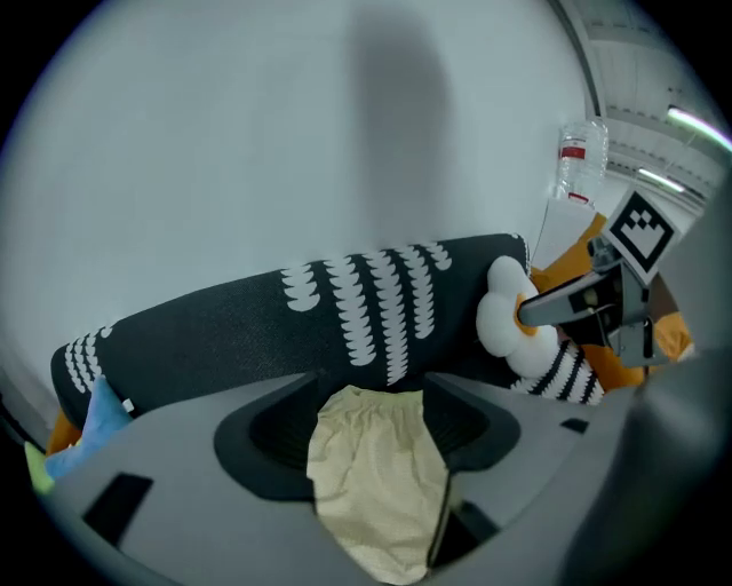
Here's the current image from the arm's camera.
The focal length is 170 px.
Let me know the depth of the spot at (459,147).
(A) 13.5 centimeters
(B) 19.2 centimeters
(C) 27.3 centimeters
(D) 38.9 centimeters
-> C
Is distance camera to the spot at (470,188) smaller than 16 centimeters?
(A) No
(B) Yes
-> A
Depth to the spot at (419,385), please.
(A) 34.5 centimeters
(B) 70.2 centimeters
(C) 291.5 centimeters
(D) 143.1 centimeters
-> A
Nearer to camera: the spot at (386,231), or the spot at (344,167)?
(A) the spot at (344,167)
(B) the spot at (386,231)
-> A
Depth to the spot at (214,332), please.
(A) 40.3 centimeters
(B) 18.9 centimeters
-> B
